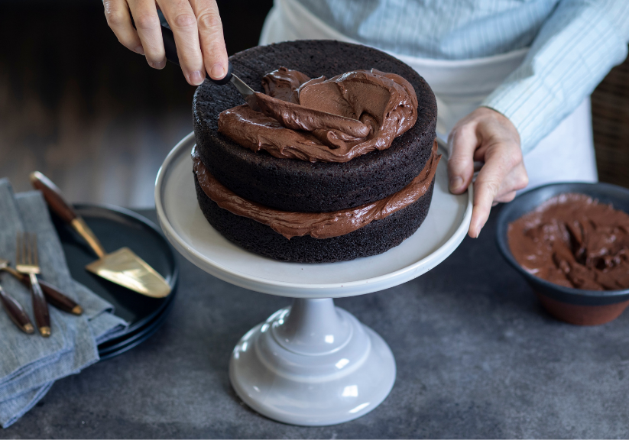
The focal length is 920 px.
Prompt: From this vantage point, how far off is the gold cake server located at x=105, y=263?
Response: About 971 millimetres.

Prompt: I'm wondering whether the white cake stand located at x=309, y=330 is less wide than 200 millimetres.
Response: No.

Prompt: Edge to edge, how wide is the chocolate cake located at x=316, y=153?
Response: About 197 millimetres.

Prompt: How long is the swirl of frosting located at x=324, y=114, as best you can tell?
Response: About 160 millimetres.

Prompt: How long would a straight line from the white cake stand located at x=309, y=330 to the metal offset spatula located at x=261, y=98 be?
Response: About 244 millimetres.

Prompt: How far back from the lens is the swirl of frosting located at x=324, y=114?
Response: About 730 millimetres.

